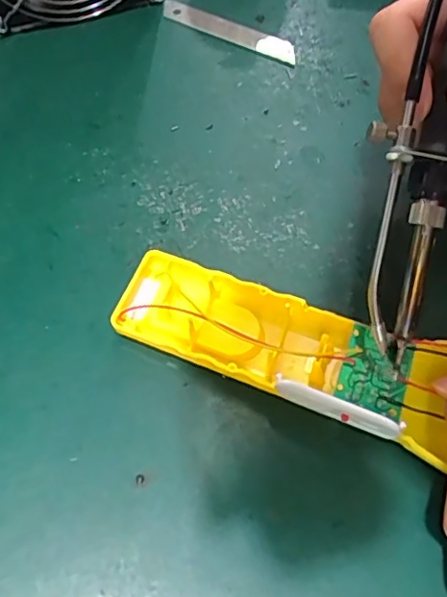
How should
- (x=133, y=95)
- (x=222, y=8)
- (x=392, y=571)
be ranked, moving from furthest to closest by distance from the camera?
(x=222, y=8)
(x=133, y=95)
(x=392, y=571)

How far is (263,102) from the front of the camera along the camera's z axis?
1.112ft

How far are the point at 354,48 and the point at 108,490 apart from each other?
29.4 cm

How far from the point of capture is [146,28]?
369 millimetres

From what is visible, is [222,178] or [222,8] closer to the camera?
[222,178]

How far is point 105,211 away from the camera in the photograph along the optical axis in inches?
11.86

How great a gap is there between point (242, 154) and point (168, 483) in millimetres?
178

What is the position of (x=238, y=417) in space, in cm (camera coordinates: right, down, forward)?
(0.6, 5.0, 25.5)

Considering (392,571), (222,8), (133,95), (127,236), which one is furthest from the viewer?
(222,8)

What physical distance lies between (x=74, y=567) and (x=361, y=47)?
1.073 feet

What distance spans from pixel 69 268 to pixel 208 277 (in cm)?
7.3

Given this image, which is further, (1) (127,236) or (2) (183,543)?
(1) (127,236)

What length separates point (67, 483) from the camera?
245 mm

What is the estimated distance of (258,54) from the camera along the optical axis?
0.36 metres

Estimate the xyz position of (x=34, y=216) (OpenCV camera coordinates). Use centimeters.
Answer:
(-10.1, -4.4, 29.9)

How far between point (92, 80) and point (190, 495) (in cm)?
24.8

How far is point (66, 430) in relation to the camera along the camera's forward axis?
255 mm

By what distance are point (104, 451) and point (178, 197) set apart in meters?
0.13

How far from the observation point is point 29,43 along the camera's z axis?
36.7 centimetres

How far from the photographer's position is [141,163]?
1.036ft

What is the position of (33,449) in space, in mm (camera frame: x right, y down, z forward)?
(-81, 64, 251)

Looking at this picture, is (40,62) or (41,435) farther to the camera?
(40,62)

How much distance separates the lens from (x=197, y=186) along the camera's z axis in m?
0.31
